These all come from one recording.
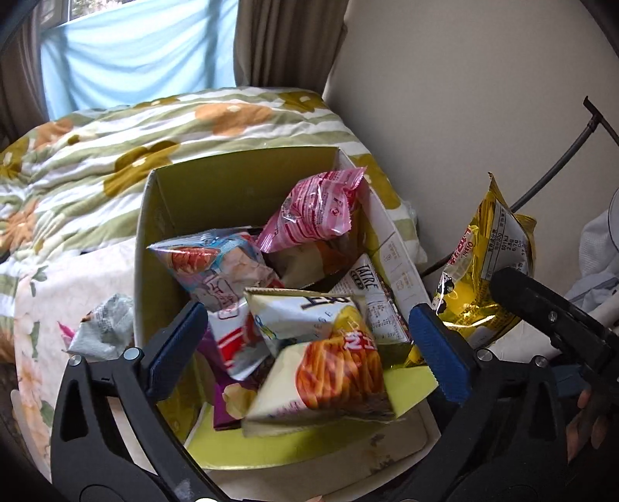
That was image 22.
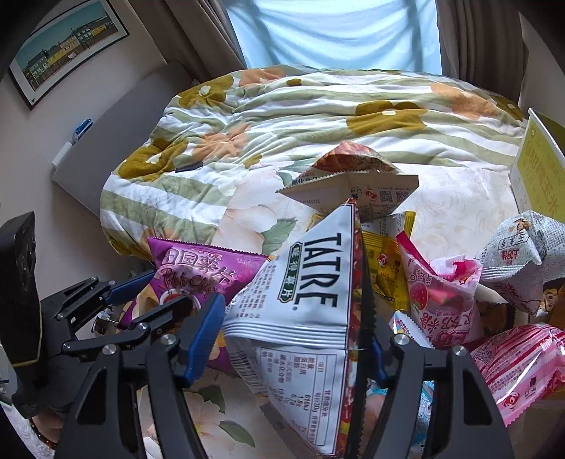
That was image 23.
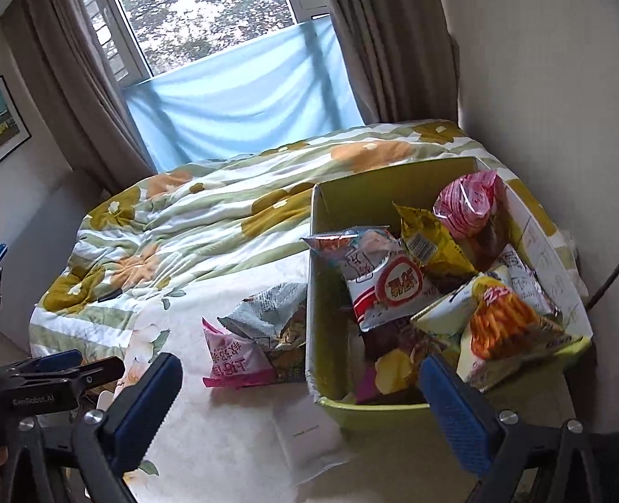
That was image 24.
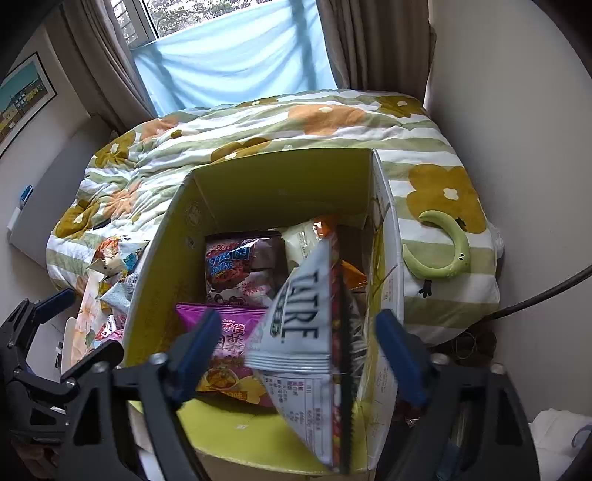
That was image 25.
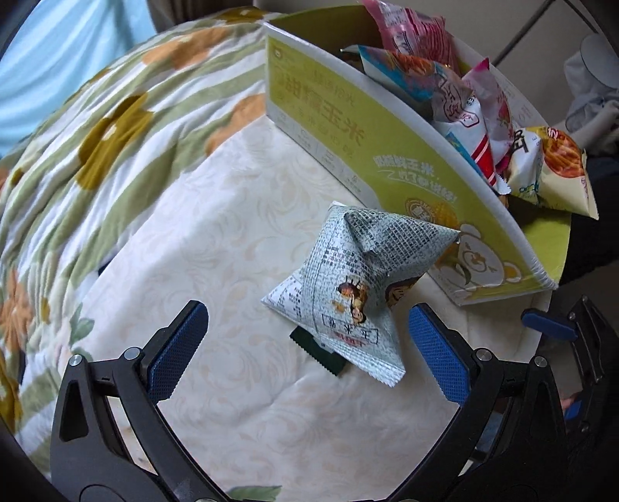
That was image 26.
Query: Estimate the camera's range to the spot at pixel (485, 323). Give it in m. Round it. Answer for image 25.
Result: 0.52m.
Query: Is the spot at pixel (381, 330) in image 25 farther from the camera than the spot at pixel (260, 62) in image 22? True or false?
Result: False.
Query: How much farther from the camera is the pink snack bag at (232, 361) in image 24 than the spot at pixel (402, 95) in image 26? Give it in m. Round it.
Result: 0.22m.
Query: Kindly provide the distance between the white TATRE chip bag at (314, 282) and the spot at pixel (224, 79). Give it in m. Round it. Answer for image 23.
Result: 1.30m.
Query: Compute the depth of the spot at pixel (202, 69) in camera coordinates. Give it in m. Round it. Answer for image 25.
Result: 1.08m.
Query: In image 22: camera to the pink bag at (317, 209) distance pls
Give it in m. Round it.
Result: 0.26m.
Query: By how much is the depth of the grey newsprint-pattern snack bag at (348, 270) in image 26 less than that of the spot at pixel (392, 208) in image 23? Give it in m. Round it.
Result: 0.03m.
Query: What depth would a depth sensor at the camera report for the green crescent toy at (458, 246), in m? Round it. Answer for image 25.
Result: 0.48m.
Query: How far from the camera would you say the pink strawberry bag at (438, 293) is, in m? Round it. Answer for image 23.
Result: 0.12m.
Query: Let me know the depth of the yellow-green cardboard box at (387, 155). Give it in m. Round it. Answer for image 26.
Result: 0.17m.
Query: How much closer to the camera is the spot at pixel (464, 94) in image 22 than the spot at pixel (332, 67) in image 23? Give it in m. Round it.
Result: 0.53m.
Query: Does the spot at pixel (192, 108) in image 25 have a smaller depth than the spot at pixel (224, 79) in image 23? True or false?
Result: False.
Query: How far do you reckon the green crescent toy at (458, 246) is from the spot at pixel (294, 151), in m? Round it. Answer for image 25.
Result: 0.48m.
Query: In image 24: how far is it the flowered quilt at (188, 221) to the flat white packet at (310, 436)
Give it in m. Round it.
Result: 1.02m.
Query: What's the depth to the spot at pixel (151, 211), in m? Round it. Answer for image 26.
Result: 0.43m.
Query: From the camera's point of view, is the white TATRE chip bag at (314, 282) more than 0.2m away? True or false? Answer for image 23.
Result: False.
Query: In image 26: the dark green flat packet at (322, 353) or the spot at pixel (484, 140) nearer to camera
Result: The spot at pixel (484, 140).
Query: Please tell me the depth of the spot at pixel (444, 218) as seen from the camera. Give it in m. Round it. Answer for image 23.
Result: 0.20m.
